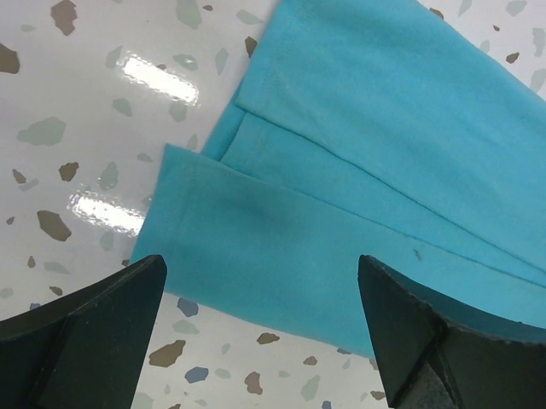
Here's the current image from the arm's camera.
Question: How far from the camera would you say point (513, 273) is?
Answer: 10.2 inches

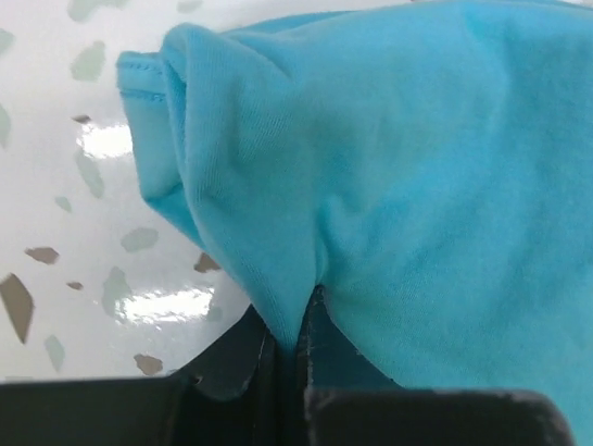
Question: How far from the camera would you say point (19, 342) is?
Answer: 6.5 inches

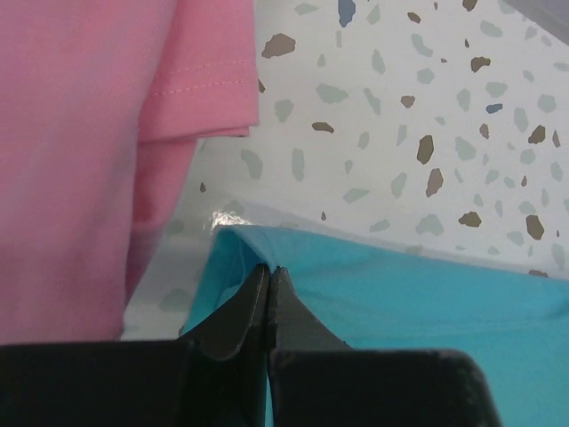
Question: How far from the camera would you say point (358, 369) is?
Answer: 1.3 inches

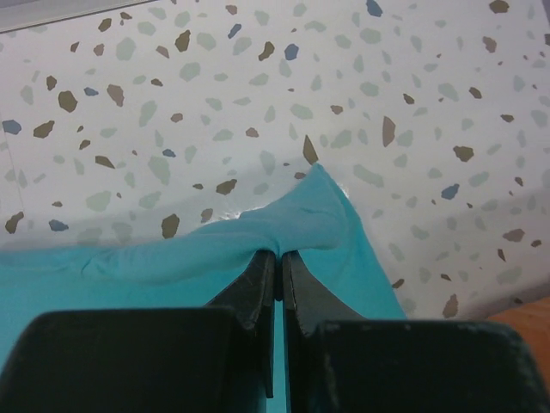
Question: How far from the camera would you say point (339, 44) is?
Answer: 12.0 inches

